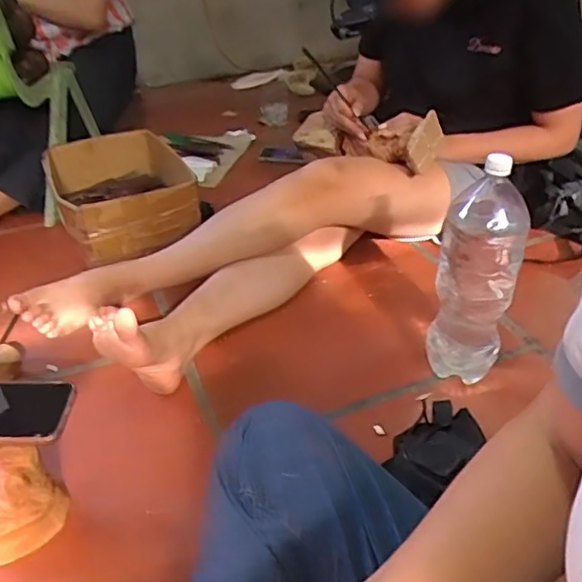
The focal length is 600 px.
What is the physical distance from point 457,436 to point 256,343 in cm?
38.5

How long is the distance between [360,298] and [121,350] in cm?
47.7

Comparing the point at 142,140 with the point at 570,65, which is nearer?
the point at 570,65

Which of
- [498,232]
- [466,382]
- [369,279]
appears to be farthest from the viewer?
[369,279]

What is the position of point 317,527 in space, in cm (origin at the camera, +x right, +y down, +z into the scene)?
(2.1, 18.6, 47.3)

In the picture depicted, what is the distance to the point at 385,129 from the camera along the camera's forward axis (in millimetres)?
1065

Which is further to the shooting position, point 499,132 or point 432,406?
point 499,132

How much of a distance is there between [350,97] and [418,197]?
21.7 centimetres

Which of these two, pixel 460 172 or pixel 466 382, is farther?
pixel 460 172

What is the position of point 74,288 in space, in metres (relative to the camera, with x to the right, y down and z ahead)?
(-0.330, -0.004, 0.919)

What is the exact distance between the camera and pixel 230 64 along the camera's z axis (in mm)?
2471

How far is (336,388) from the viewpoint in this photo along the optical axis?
93.6cm

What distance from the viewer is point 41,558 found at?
26.28 inches

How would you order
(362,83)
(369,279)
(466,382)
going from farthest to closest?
(362,83)
(369,279)
(466,382)

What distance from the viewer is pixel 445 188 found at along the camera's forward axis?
111.8cm

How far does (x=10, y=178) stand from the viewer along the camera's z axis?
4.416ft

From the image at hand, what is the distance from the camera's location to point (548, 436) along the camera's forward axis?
35.3 centimetres

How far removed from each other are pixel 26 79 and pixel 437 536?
1.163 m

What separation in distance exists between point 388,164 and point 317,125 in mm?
187

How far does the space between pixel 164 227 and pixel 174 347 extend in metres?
0.354

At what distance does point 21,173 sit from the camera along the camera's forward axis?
134.0cm

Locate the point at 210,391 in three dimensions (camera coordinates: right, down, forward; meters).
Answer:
(-0.119, 0.148, 0.886)

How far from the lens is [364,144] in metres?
1.100
